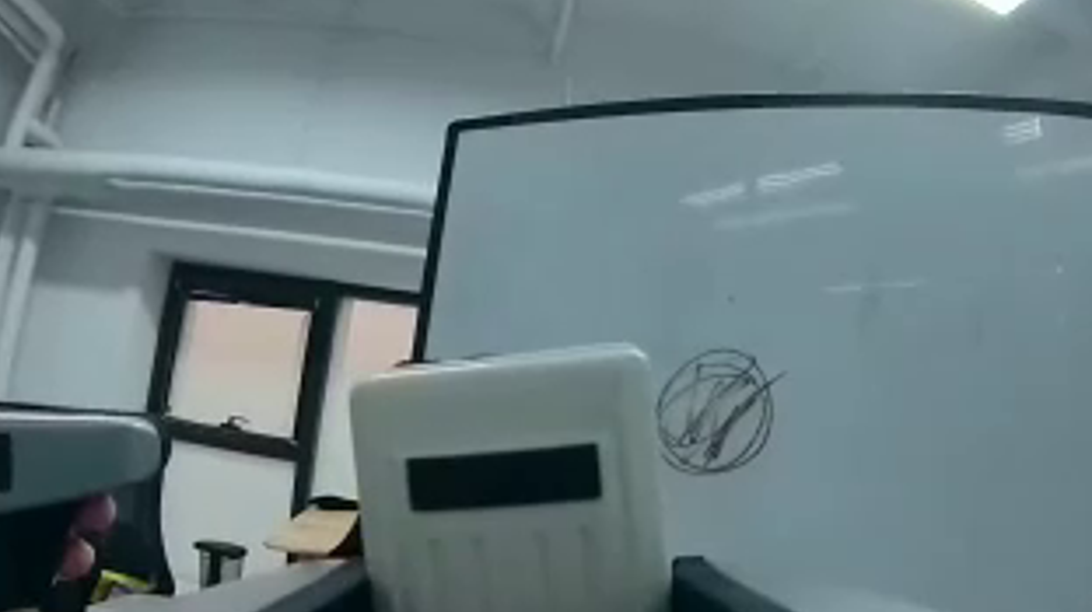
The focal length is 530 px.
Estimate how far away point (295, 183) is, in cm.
196.2
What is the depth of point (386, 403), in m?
0.087
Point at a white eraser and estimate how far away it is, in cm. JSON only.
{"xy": [502, 578], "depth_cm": 8.2}
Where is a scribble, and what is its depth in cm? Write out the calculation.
Pixel: (715, 410)
Edges: (715, 347), (715, 473)
Span in pixels = 473 - 347 = 126 px
Physical span: about 14.2 cm
Depth = focal length * physical span / span in pixels = 530 * 14.2 / 126 = 59.7 cm
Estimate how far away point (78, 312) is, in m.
2.273
